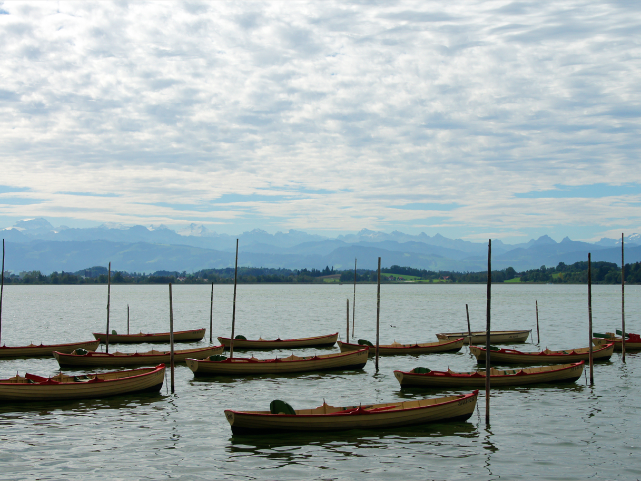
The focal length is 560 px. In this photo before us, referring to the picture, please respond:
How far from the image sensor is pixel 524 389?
3313cm

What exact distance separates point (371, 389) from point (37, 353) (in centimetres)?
3065

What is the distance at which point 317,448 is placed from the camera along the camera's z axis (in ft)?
72.4

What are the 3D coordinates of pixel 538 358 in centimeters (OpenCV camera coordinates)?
(1625, 883, 4184)

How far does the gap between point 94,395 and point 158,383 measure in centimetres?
347

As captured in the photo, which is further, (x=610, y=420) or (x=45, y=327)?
(x=45, y=327)

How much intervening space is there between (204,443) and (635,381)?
27928 millimetres

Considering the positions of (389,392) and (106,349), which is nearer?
(389,392)

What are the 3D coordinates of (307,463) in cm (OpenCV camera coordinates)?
(-45, 804, 2027)

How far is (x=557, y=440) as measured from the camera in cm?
2288

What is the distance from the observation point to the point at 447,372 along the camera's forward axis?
3236 centimetres

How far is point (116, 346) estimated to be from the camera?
62.4 metres

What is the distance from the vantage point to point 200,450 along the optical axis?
21.9m

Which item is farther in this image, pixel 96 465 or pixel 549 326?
pixel 549 326

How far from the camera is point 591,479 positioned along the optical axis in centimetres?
1872

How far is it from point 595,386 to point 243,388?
21.6 m

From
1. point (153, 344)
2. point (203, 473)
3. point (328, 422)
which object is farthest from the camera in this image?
point (153, 344)

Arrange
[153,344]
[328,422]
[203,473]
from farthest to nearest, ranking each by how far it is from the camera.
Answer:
[153,344] > [328,422] > [203,473]

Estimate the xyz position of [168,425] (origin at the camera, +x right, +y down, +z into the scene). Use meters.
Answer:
(-6.82, 8.35, 25.46)

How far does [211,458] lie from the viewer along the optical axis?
21.0 m

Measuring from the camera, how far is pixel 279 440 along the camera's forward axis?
22963 millimetres

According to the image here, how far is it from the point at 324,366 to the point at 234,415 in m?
17.1

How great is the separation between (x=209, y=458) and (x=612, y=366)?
110ft
